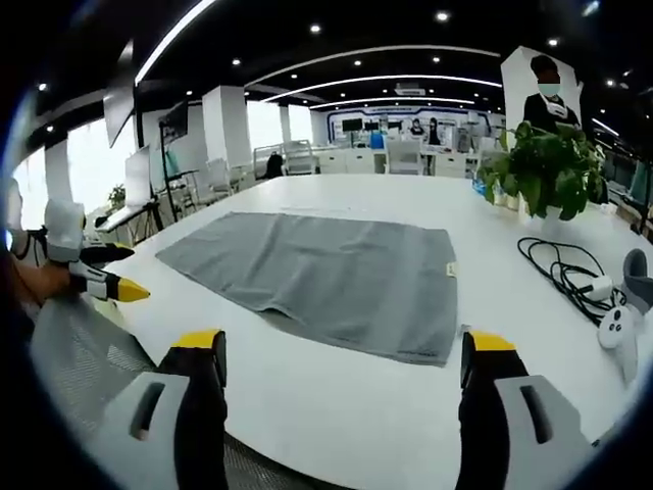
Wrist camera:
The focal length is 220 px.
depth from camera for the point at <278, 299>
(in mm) 292 mm
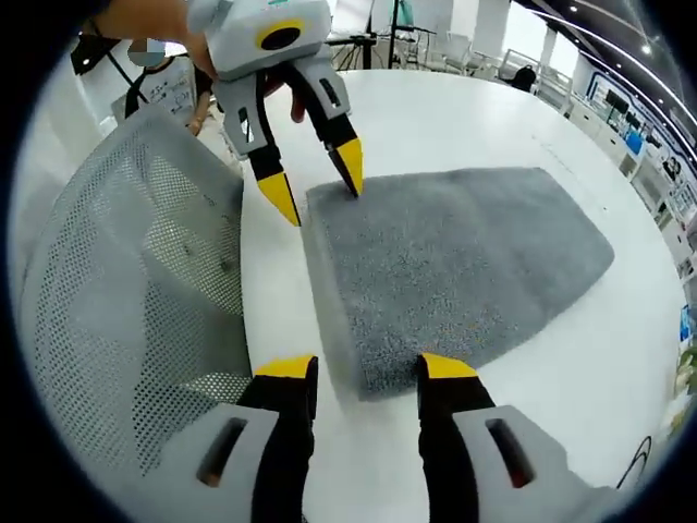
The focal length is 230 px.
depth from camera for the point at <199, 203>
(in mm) 181 mm
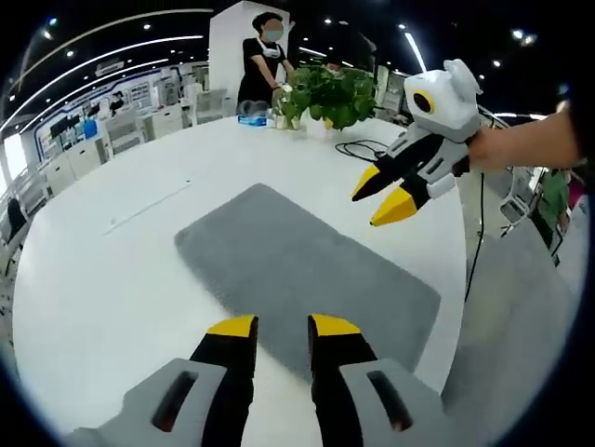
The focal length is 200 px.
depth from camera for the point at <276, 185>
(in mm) 409 mm
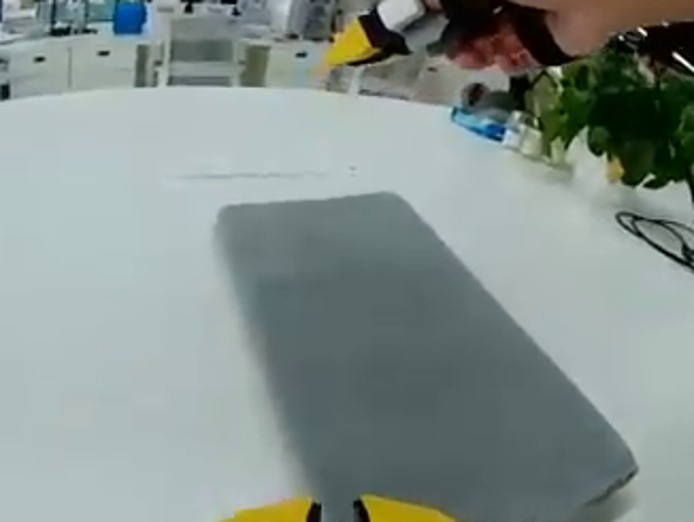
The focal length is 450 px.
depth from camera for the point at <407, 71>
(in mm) 2846 mm
